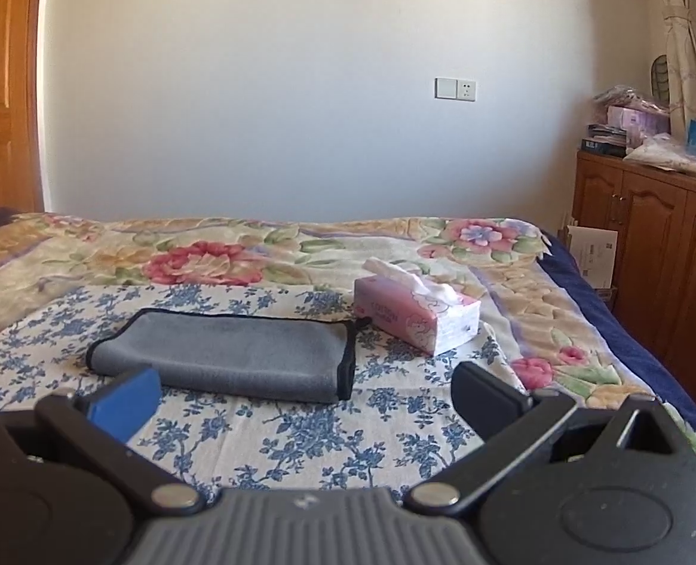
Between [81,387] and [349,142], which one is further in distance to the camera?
[349,142]

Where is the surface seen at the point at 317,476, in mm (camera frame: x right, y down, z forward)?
(-22, 156, 331)

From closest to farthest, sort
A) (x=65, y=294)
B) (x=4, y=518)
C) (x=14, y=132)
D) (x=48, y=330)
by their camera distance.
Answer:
(x=4, y=518) → (x=48, y=330) → (x=65, y=294) → (x=14, y=132)

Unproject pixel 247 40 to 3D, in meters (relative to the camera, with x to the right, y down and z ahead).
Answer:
(-0.392, -0.981, 1.573)

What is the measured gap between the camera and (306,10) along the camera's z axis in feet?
5.011

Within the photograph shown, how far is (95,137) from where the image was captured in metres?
1.714

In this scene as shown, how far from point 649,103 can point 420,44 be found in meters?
0.957

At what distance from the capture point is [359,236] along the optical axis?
3.356 feet

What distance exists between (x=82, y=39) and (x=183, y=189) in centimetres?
90.3

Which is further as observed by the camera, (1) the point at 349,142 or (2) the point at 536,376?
(1) the point at 349,142

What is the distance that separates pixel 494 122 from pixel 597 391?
1466 mm

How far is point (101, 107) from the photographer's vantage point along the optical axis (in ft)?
5.458

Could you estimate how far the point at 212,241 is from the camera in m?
0.976

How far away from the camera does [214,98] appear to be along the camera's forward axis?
5.459ft

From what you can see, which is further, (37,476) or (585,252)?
(585,252)

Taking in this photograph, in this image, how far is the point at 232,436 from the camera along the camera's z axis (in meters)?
0.368

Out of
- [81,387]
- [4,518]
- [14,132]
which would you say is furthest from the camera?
[14,132]

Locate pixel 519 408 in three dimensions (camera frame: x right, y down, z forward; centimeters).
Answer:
(3.9, 2.9, 9.2)

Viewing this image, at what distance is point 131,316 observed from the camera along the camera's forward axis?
582 mm

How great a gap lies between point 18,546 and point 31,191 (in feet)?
7.333

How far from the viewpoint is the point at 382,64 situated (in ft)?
5.290

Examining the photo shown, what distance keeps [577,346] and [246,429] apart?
483mm

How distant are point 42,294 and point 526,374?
0.792 meters
